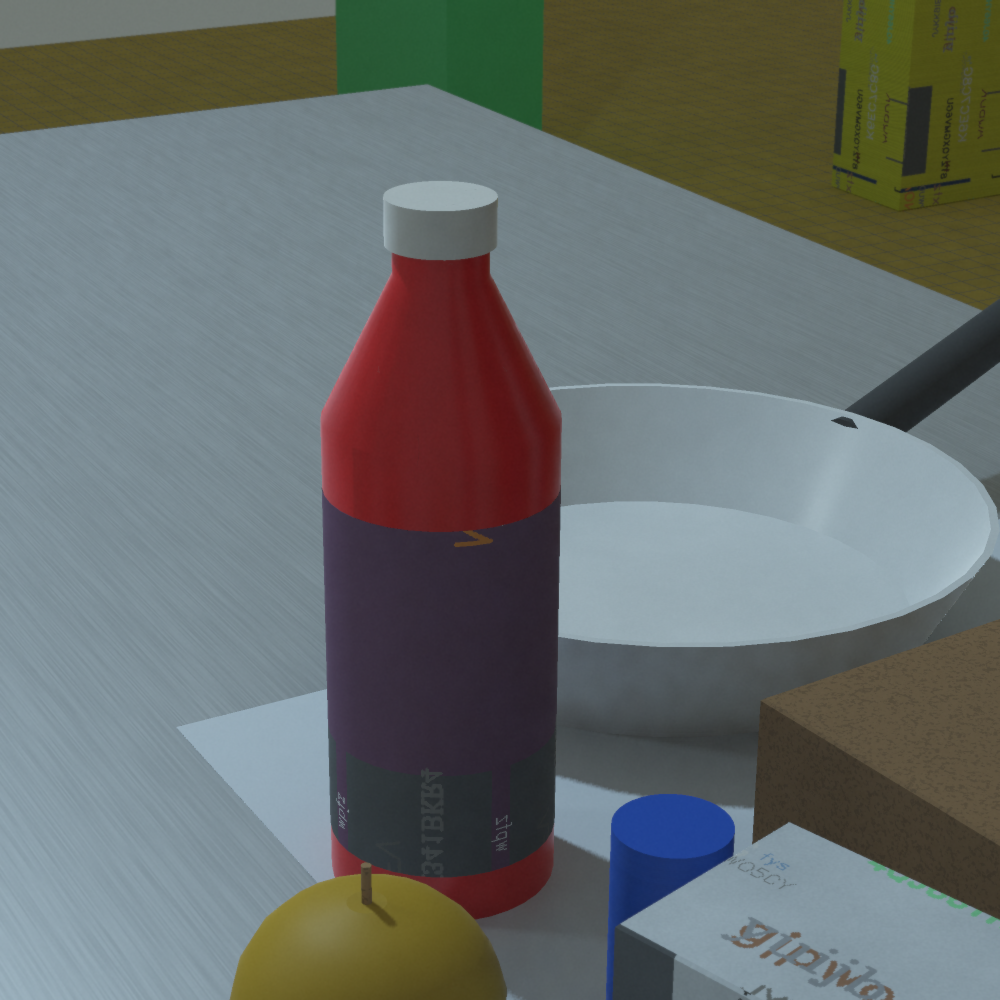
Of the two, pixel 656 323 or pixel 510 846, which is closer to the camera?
pixel 510 846

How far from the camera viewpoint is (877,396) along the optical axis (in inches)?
35.21

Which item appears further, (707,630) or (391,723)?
(707,630)

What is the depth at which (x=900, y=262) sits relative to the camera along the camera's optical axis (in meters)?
3.599

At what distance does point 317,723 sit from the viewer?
74.0 cm

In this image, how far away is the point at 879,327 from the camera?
3.694 ft

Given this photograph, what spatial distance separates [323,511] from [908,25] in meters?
3.325

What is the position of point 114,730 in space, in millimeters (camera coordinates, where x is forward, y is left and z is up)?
(736, 127, -76)

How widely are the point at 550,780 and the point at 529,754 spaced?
0.020 m

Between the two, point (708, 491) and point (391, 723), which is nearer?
point (391, 723)

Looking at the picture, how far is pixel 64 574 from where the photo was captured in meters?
0.848

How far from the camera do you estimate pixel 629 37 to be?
17.256 feet

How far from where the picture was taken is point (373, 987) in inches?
20.18

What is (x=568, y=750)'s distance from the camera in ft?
2.378

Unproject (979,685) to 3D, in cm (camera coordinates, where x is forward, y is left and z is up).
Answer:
(63.6, -13.6, -5.3)

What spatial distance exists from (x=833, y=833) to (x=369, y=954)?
156 millimetres

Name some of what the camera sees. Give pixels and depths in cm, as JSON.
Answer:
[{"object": "pan", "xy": [756, 540], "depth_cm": 87.1}]

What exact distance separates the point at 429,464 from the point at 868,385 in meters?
0.508
